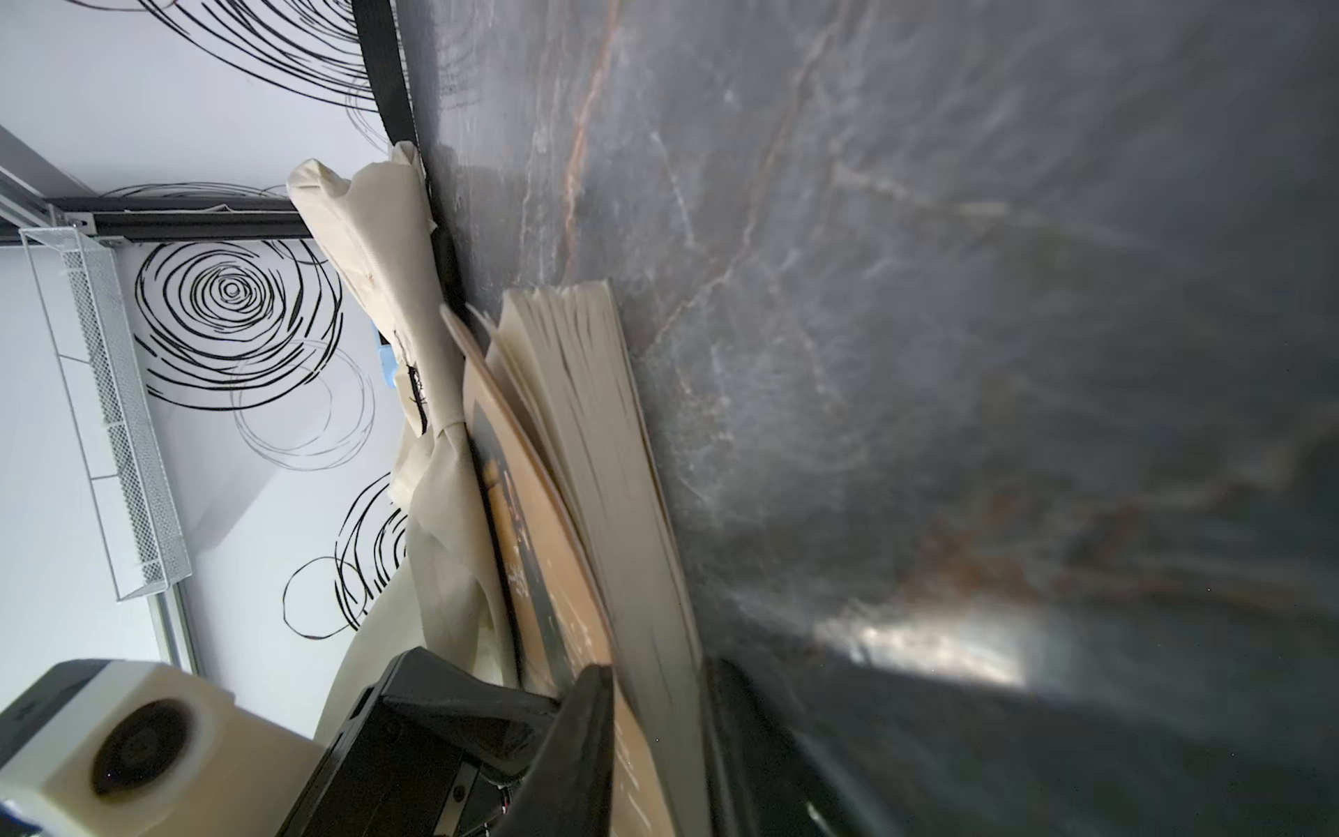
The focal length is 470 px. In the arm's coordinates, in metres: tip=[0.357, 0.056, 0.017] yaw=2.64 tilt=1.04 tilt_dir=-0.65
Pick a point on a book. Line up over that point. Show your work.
Book: at (597, 588)
Spot straight below the gripper: (667, 678)
Offset right in the picture ≈ -0.016 m
Offset up in the picture ≈ 0.013 m
Picture right, in the arm's axes = (cos(yaw), sin(yaw)) = (cos(2.64), sin(2.64)) = (-0.877, 0.481)
Picture up, in the arm's axes = (-sin(yaw), cos(yaw)) = (-0.481, -0.877)
Move = offset right × picture right + offset up × picture up = -0.016 × (-0.877, 0.481) + 0.013 × (-0.481, -0.877) = (0.008, -0.019) m
Goal = tip + move = (0.357, 0.056) + (0.008, -0.019) = (0.365, 0.037) m
Length of the move = √(0.008² + (-0.019)²) = 0.021 m
Lined up already (within 0.02 m)? 0.021 ≥ 0.02, so no
